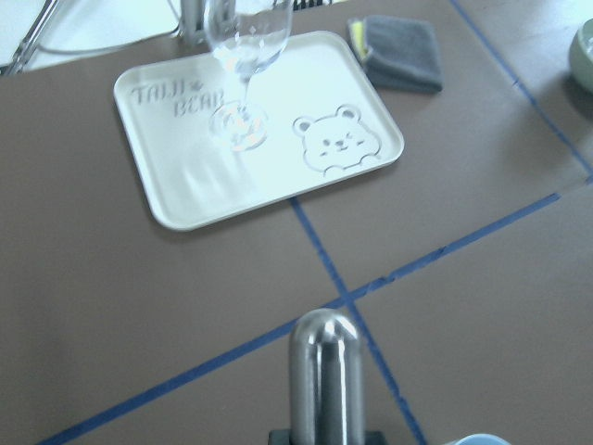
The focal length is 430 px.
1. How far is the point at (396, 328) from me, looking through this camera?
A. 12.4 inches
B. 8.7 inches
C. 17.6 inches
C
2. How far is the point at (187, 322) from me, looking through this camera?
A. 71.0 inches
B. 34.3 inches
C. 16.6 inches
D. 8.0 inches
C
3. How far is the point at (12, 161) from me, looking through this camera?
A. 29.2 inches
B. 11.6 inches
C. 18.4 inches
C
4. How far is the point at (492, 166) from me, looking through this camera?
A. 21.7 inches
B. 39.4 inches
A
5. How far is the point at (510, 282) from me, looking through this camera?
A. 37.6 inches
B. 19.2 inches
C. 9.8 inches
B
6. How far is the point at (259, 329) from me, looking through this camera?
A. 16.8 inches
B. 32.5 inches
A
